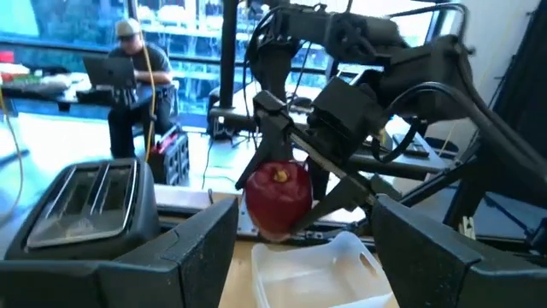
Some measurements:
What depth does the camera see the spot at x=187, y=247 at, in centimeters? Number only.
6.5
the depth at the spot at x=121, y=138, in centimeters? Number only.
247.1
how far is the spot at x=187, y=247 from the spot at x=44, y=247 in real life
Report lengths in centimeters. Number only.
31.9
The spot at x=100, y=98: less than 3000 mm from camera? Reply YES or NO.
YES.
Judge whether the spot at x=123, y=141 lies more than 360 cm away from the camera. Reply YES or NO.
NO.
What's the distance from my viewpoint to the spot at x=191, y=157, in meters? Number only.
2.750
